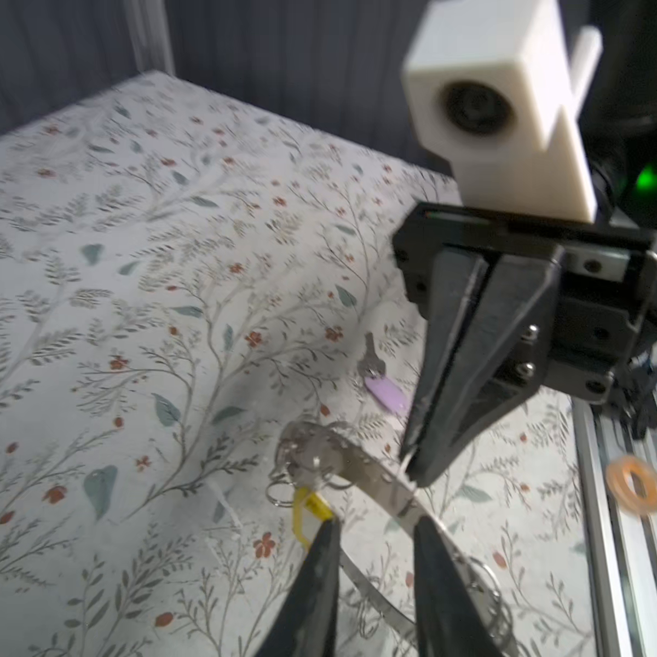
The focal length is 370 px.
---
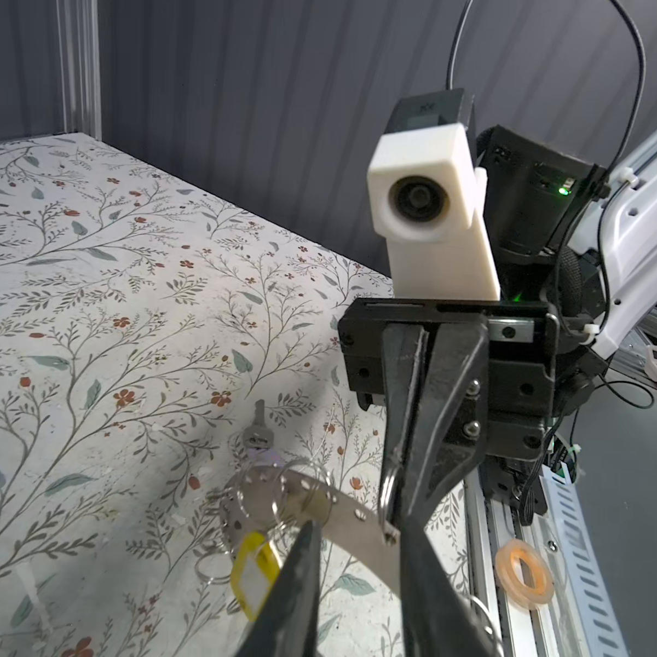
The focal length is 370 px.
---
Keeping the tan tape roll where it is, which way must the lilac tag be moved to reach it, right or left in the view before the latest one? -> right
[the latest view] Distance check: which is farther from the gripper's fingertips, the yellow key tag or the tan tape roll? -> the tan tape roll
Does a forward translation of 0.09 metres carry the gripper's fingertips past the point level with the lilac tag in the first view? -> no
